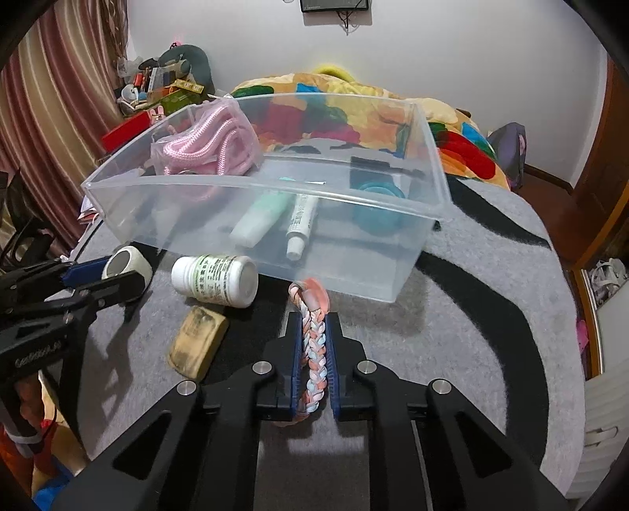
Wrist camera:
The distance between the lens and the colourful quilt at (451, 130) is 19.9 inches.
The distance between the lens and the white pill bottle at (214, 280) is 4.7 inches.
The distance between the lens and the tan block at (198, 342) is 4.5 inches.
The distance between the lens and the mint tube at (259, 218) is 4.2 inches.
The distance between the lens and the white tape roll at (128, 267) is 5.3 inches.
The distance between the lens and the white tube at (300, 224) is 4.0 inches.
